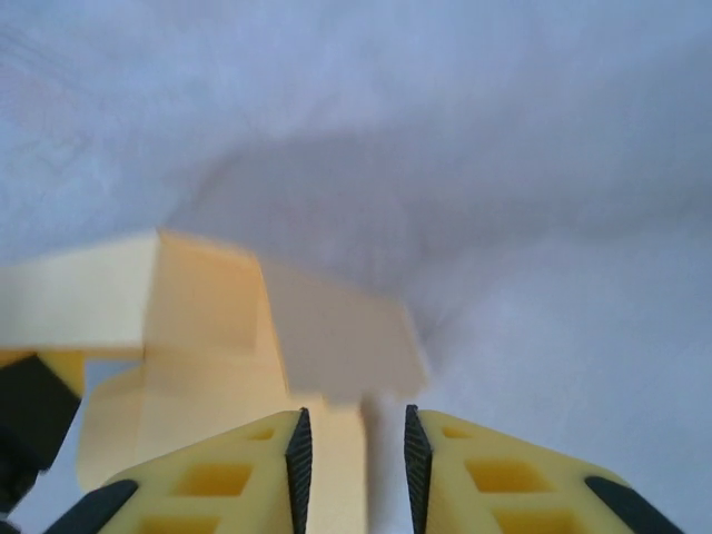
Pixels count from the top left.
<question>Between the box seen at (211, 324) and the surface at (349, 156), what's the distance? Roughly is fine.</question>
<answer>12 centimetres.</answer>
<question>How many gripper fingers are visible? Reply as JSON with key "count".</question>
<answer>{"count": 2}</answer>
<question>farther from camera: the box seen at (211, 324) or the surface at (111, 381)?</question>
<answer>The surface at (111, 381).</answer>
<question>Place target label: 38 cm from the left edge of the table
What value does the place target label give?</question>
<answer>The label gives 38 cm.</answer>
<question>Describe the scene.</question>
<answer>A pale yellow, open cardboard-like box with folded flaps sits at the left on a wrinkled, bluish-grey surface. Two yellow gripper fingers with black tips reach in from the bottom edge. A dark object is partly visible at the lower left.</answer>
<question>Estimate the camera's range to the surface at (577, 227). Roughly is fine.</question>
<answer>17 centimetres.</answer>
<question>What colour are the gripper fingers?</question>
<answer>The gripper fingers are yellow with black tips.</answer>
